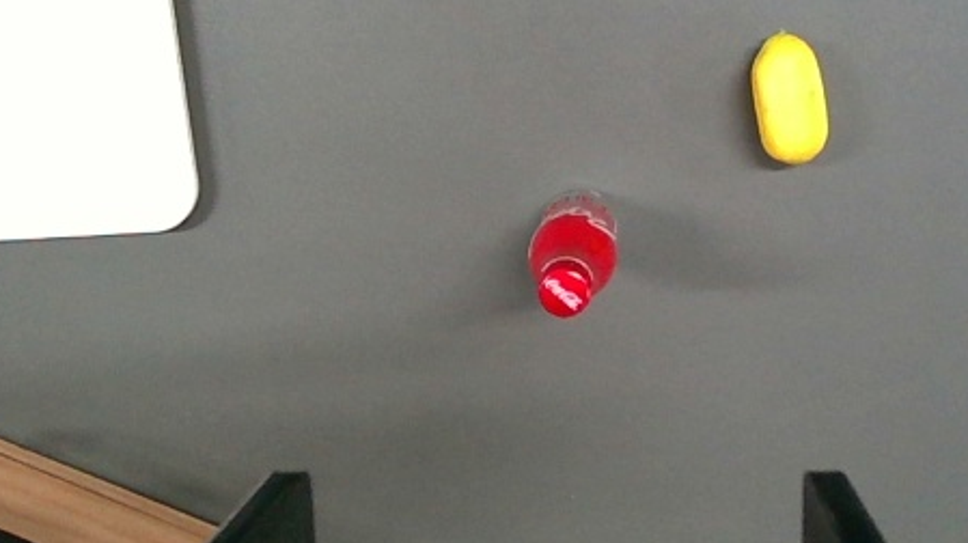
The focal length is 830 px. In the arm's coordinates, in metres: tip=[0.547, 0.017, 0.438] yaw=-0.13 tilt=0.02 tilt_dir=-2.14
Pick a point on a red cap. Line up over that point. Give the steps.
Red cap: at (563, 287)
Where the gripper would land: (596, 183)
Offset right in the picture: about -0.015 m
Offset up in the picture: about -0.037 m
Picture right, in the arm's axes = (cos(yaw), sin(yaw)) = (cos(-0.13), sin(-0.13)) = (0.992, -0.130)
Picture up, in the arm's axes = (-sin(yaw), cos(yaw)) = (0.130, 0.992)
Move = offset right * picture right + offset up * picture up = -0.015 * (0.992, -0.130) + (-0.037) * (0.130, 0.992) = (-0.020, -0.035) m
Goal = tip + move = (0.547, 0.017) + (-0.020, -0.035) = (0.527, -0.018) m
Length of the move = sqrt((-0.020)^2 + (-0.035)^2) = 0.040 m
Lined up before moving (within 0.02 m)? 0.040 >= 0.02, so no
